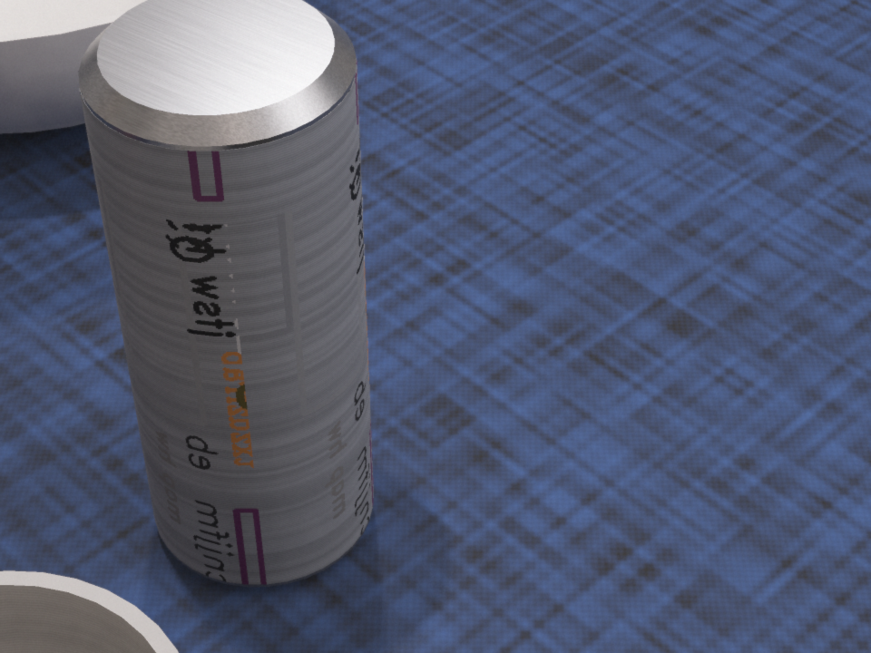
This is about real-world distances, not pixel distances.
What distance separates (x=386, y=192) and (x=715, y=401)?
0.125 meters

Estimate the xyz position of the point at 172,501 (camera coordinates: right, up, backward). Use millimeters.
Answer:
(-59, -40, -374)

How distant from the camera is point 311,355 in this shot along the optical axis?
342 mm

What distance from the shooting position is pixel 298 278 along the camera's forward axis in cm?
32.6

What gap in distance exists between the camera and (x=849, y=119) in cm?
52.7

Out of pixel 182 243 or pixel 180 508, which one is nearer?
pixel 182 243

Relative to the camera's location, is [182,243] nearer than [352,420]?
Yes

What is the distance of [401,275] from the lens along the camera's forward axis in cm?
47.2

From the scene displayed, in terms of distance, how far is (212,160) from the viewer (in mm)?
301

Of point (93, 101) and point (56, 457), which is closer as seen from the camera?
point (93, 101)

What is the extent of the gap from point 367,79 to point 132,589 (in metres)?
0.216

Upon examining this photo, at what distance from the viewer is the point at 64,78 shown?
1.514ft

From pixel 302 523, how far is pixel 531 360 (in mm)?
98

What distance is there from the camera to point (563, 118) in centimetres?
52.8

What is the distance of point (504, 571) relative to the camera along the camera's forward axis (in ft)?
1.289

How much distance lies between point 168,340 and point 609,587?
12.4 centimetres

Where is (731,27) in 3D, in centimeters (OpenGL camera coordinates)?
(10.1, 10.2, -56.7)
